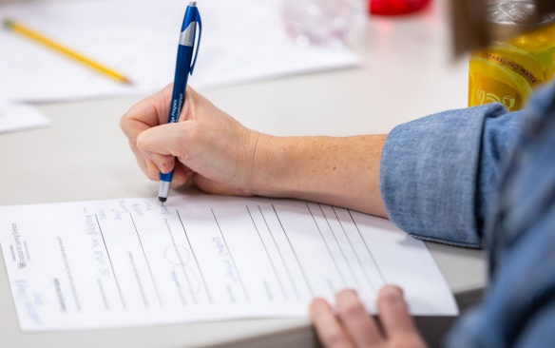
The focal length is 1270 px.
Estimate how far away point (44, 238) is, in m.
0.823
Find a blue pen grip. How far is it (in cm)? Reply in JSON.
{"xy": [179, 91], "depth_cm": 86.9}
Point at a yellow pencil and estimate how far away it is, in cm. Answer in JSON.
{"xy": [64, 50], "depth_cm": 109.5}
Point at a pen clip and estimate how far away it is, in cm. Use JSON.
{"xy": [198, 41], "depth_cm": 87.5}
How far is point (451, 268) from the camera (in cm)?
78.8
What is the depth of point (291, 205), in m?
0.857
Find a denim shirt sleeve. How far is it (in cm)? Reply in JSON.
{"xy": [447, 172], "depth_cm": 79.8}
